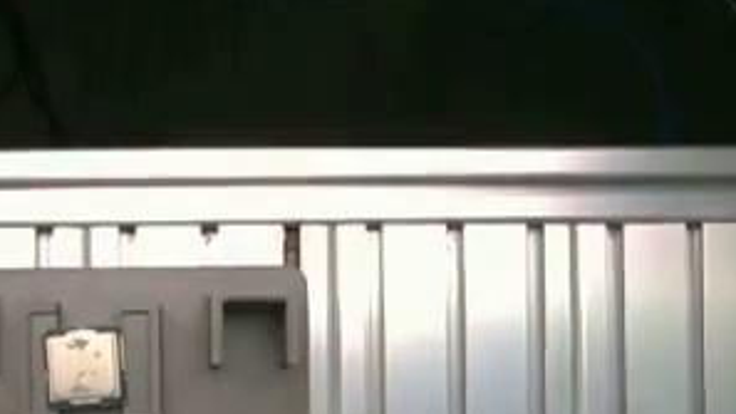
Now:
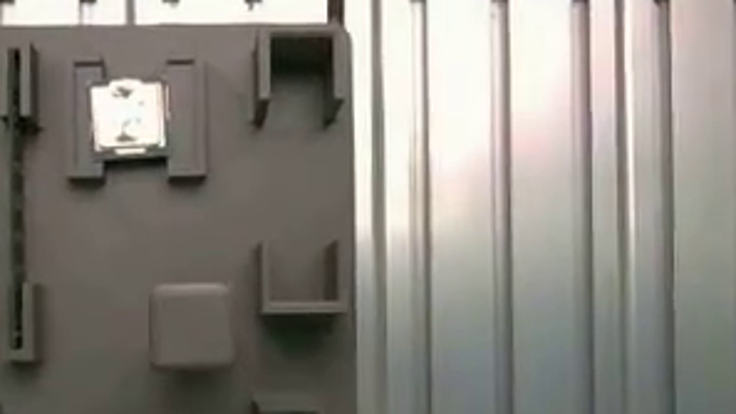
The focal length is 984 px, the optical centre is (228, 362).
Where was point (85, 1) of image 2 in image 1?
[42, 238]
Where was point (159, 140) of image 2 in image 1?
[115, 390]
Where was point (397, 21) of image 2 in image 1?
[354, 259]
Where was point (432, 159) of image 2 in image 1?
[388, 398]
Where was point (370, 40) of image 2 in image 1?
[326, 280]
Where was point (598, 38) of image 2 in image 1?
[552, 273]
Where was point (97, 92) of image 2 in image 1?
[53, 343]
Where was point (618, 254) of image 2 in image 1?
out of view
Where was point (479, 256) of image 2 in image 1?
out of view
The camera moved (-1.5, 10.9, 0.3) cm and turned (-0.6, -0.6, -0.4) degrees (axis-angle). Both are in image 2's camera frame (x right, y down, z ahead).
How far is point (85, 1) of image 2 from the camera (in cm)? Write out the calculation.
In image 1: (42, 238)
Lens distortion: small
Without the rotation = (42, 238) rotated by (0.6, 0.6, 0.4) degrees = (53, 227)
Disparity in y = 227 - 1 = 226 px
Pixels from centre = 227 - 362 = -135 px
Depth = (focal length × move down - pixels from centre × move ahead) / disparity = (984 × 10.9 - (-135) × 0.3) / 226 = (10725.6 - (-40.5)) / 226 = 10766.1 / 226 = 47.6 cm
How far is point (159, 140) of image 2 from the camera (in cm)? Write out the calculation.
In image 1: (115, 390)
Lens distortion: small
Without the rotation = (115, 390) rotated by (0.6, 0.6, 0.4) degrees = (125, 379)
Disparity in y = 379 - 140 = 239 px
Pixels from centre = 379 - 362 = 17 px
Depth = (focal length × move down - pixels from centre × move ahead) / disparity = (984 × 10.9 - 17 × 0.3) / 239 = (10725.6 - 5.1) / 239 = 10720.5 / 239 = 44.9 cm
